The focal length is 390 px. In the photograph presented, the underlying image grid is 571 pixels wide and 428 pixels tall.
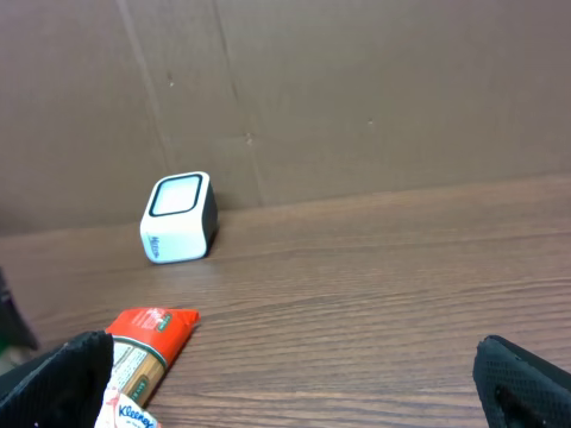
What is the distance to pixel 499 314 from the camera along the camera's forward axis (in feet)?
1.110

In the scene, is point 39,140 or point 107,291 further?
point 39,140

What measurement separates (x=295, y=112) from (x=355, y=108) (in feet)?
0.295

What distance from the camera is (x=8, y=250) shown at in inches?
28.02

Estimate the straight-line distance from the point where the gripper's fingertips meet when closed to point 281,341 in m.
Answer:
0.283

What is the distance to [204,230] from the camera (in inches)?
20.90

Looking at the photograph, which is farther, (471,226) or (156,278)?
(156,278)

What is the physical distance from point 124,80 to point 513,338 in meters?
0.623

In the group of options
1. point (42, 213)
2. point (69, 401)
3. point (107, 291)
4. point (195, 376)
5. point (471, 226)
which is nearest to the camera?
point (69, 401)

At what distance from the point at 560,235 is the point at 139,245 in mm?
574

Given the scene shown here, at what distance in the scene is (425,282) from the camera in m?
0.399

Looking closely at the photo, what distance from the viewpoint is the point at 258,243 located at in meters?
0.546

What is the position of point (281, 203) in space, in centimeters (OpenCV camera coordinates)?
(-0.7, -1.7, 66.0)

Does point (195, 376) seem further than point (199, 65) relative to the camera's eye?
No

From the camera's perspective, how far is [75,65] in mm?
620

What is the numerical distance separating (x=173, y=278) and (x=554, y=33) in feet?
1.929

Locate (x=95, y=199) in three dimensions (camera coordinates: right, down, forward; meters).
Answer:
(-0.356, -0.028, 0.728)

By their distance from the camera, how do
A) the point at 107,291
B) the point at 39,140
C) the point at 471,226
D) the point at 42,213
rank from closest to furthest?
the point at 471,226 < the point at 107,291 < the point at 39,140 < the point at 42,213

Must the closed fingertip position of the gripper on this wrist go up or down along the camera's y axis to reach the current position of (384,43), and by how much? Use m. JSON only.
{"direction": "up", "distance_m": 0.270}

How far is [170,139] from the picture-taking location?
25.40 inches

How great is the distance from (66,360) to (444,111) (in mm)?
574

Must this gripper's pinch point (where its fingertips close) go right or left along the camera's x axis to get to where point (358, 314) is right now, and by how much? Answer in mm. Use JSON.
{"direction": "right", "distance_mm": 70}

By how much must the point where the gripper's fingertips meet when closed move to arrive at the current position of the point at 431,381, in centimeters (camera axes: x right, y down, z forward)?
(11.0, 9.4, 19.8)

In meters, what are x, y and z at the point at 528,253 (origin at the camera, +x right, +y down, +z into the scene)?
(0.260, 0.043, 0.405)

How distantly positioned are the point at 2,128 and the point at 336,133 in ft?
1.970

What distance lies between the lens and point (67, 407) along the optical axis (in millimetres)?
82

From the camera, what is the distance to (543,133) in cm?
54.0
